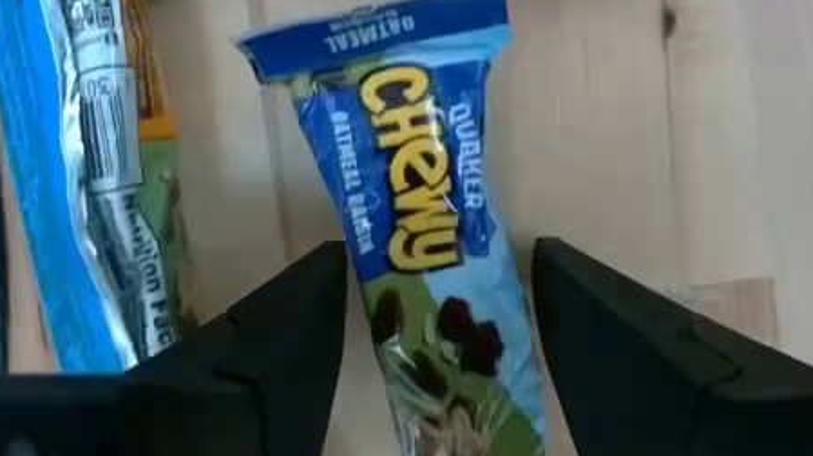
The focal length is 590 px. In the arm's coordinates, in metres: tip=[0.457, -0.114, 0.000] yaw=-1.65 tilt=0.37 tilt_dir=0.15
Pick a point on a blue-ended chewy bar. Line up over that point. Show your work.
Blue-ended chewy bar: pixel (382, 67)
Spot straight below the gripper: (443, 269)
Offset right in the picture: about -0.009 m
Offset up in the picture: about 0.033 m
Picture right, in the arm's axes = (cos(yaw), sin(yaw)) = (cos(-1.65), sin(-1.65)) = (-0.079, -0.997)
Picture up, in the arm's axes = (-sin(yaw), cos(yaw)) = (0.997, -0.079)
Move = offset right * picture right + offset up * picture up = -0.009 * (-0.079, -0.997) + 0.033 * (0.997, -0.079) = (0.034, 0.006) m
Goal = tip + move = (0.457, -0.114) + (0.034, 0.006) = (0.491, -0.108) m
Length of the move = sqrt(0.034^2 + 0.006^2) = 0.035 m
Already lined up (within 0.02 m)? 0.035 >= 0.02, so no
